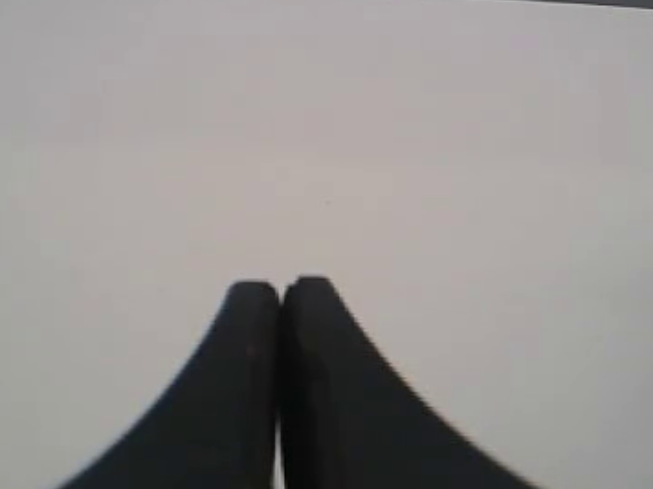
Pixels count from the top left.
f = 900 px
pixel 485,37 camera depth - 62.1 centimeters.
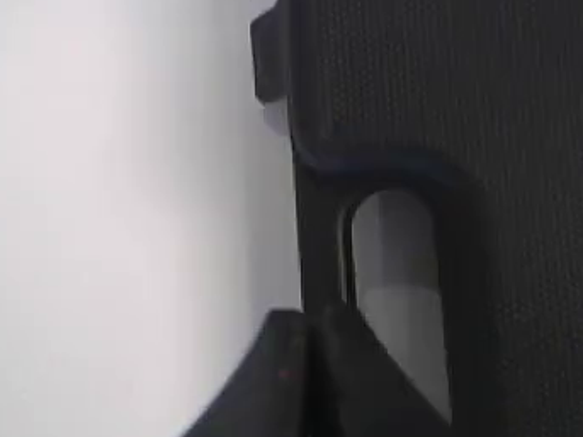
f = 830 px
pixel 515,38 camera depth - 20.5 centimeters.
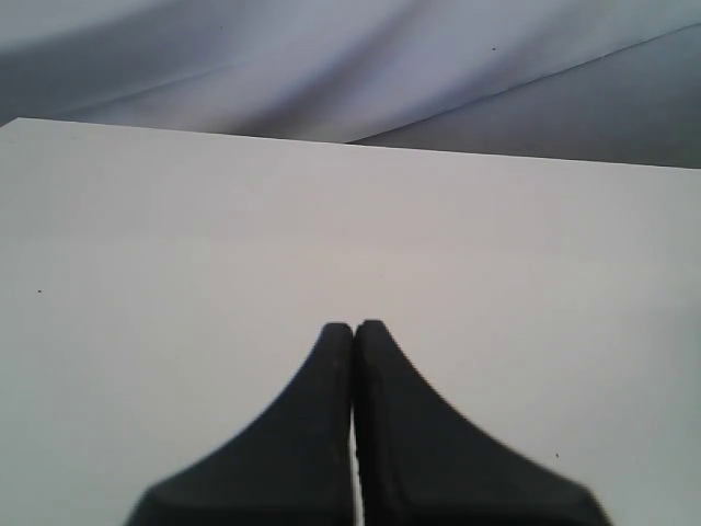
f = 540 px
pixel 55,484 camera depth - 28.7 centimeters.
